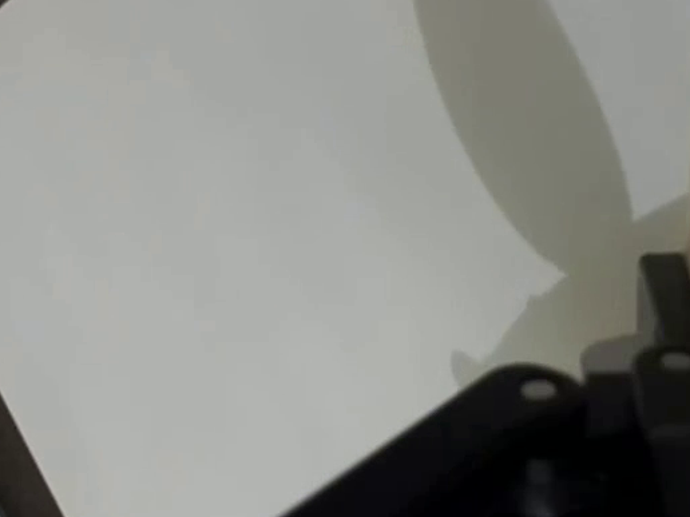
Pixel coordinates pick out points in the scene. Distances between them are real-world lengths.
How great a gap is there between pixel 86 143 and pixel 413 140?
0.106m

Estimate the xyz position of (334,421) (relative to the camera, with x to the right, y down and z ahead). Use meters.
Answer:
(-0.002, 0.045, 0.277)

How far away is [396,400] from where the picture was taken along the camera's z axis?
0.269 m

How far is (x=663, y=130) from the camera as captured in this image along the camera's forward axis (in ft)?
0.776

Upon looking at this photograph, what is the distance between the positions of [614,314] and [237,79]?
12.9 centimetres

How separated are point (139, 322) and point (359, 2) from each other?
11.4 cm

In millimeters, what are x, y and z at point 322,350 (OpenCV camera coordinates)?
(-5, 25, 279)

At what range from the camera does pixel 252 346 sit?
289 millimetres

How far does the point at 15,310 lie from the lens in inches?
12.90

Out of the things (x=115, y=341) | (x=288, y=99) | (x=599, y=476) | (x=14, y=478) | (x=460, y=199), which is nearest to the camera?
(x=599, y=476)

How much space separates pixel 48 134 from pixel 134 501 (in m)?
0.113

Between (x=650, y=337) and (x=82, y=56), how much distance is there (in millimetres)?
225

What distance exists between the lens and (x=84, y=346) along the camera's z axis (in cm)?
31.6

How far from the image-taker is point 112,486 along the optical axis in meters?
0.311

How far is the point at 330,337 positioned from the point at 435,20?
9.2 centimetres

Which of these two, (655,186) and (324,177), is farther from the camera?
(324,177)

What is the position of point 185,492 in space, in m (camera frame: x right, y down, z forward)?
(-0.044, 0.067, 0.299)

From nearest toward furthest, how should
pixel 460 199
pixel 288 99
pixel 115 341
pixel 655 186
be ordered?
pixel 655 186
pixel 460 199
pixel 288 99
pixel 115 341

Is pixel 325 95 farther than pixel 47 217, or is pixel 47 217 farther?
pixel 47 217

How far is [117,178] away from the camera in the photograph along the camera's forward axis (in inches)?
12.23

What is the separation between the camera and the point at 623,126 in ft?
0.792

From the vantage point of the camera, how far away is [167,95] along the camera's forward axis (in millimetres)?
303

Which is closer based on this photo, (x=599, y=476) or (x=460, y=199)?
(x=599, y=476)
